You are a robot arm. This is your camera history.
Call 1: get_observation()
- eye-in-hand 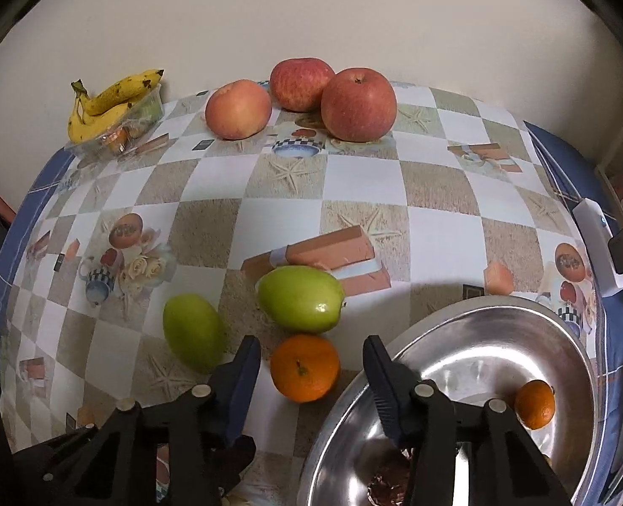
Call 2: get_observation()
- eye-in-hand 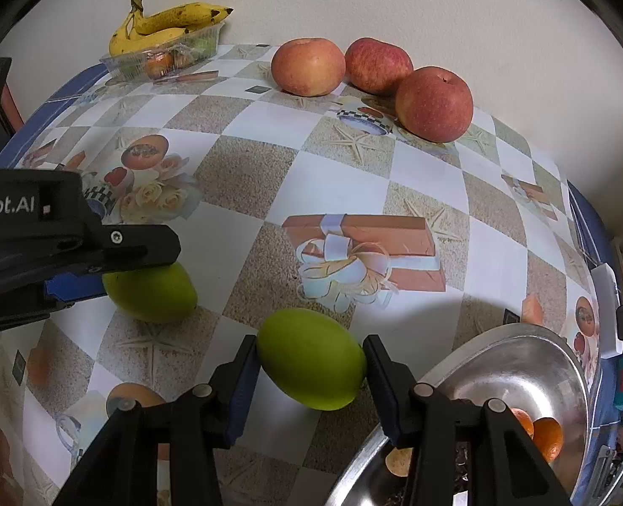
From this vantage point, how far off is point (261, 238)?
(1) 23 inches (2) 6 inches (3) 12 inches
2
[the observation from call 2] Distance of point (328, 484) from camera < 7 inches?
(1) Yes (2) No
1
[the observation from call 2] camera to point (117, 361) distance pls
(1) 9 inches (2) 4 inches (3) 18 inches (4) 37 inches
2
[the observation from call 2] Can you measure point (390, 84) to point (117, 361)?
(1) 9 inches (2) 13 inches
2
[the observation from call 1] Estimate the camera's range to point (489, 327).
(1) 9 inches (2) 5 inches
2
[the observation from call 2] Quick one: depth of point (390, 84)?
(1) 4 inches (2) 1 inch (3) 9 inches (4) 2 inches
3
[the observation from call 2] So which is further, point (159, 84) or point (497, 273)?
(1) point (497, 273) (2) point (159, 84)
2
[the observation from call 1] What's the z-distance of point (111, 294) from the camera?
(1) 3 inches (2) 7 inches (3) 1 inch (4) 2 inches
2
